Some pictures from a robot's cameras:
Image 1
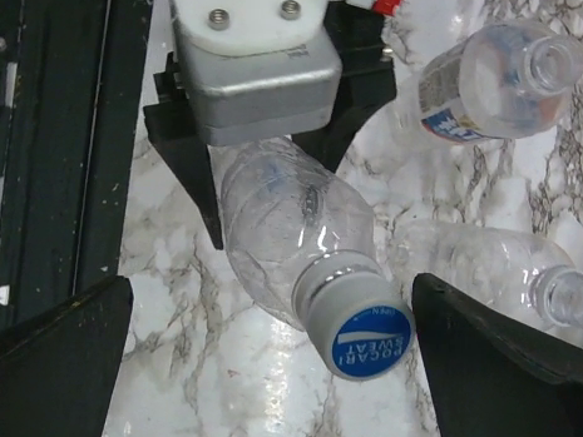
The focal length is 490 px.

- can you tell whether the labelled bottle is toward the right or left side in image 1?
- Right
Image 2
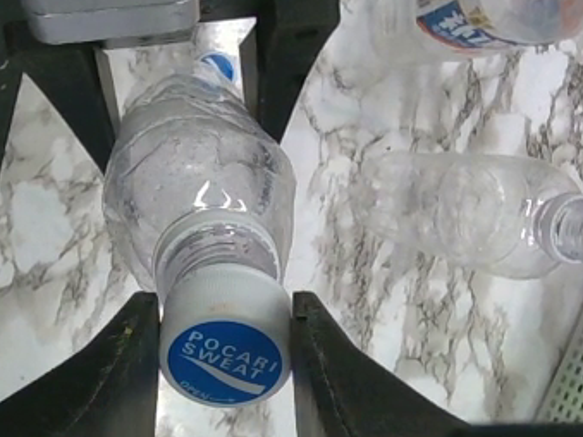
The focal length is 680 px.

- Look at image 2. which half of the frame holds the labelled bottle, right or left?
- Left
